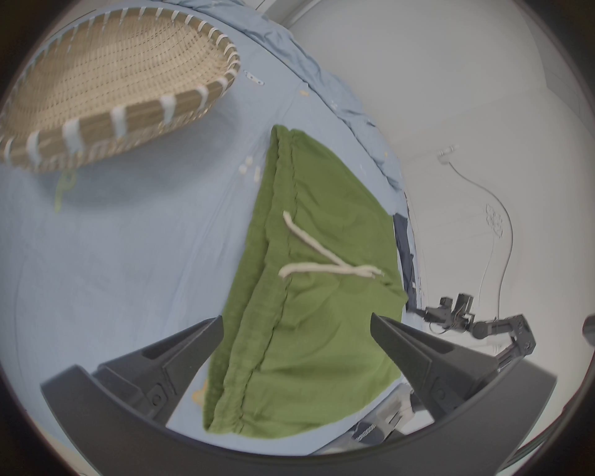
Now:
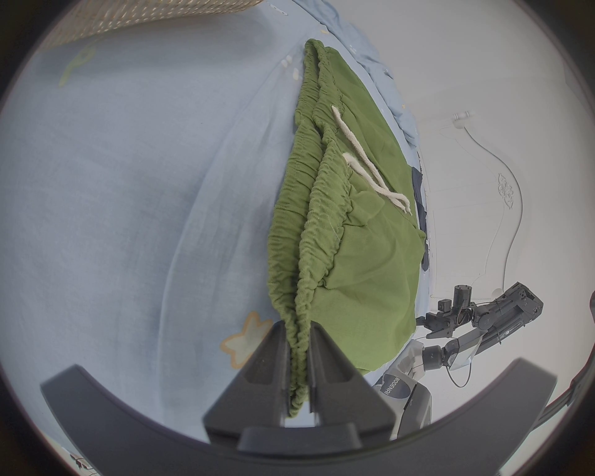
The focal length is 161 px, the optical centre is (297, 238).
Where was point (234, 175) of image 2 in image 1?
[196, 297]
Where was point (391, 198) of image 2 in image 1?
[353, 272]
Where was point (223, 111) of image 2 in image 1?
[185, 246]
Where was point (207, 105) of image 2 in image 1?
[173, 242]
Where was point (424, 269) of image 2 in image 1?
[409, 309]
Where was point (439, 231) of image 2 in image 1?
[429, 269]
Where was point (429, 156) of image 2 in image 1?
[416, 196]
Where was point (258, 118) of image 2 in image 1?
[214, 243]
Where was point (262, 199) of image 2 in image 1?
[217, 311]
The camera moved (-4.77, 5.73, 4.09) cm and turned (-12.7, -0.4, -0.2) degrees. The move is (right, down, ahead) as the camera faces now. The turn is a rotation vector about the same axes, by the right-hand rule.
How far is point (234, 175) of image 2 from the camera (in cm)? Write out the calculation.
Same point in image 1: (196, 297)
Lens distortion: too large to triangulate
Estimated depth: about 8.2 cm
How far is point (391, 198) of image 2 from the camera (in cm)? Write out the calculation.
Same point in image 1: (353, 272)
Lens distortion: too large to triangulate
Estimated depth: about 20.1 cm
